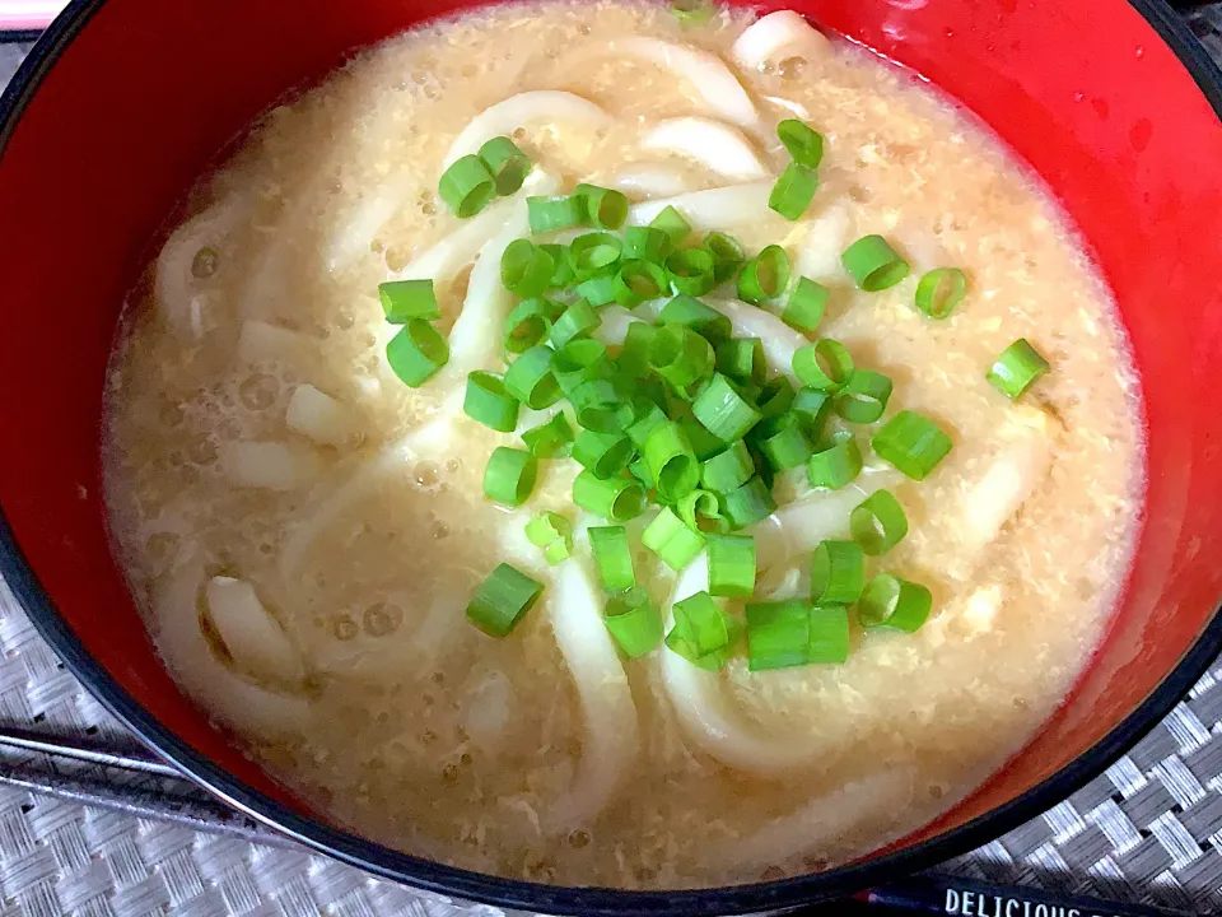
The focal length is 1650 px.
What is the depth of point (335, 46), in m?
0.296
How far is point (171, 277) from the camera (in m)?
0.271
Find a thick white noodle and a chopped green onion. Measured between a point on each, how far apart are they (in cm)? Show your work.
Thick white noodle: at (719, 707), depth: about 23.8 cm
Chopped green onion: at (912, 443), depth: about 25.4 cm
Gap in the image plane: about 4.9 cm
Depth gap = 25.4 - 23.8 = 1.6 cm
Distance = sqrt(gap in the image plane^2 + depth gap^2) = sqrt(4.9^2 + 1.6^2) = 5.2 cm
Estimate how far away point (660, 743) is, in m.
0.241
